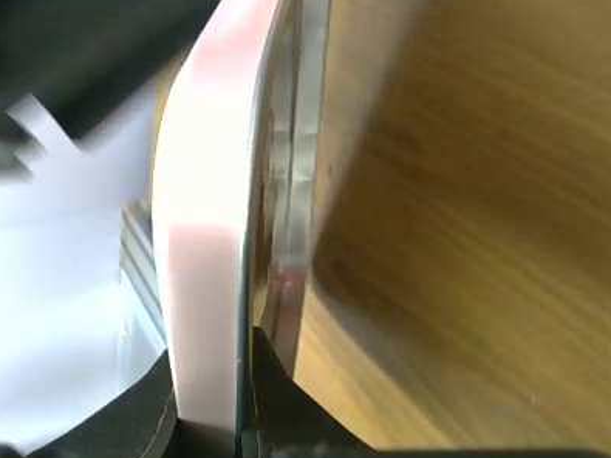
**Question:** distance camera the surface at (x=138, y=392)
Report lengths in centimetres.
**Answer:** 9.6 centimetres

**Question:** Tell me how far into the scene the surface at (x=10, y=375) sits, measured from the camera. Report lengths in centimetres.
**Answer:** 58.4 centimetres

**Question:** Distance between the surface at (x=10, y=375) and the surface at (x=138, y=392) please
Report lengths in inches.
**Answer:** 22.5 inches

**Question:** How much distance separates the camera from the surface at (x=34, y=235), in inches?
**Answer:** 20.4 inches

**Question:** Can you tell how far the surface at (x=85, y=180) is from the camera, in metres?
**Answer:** 0.516 metres

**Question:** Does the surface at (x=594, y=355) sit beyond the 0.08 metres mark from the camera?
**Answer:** yes

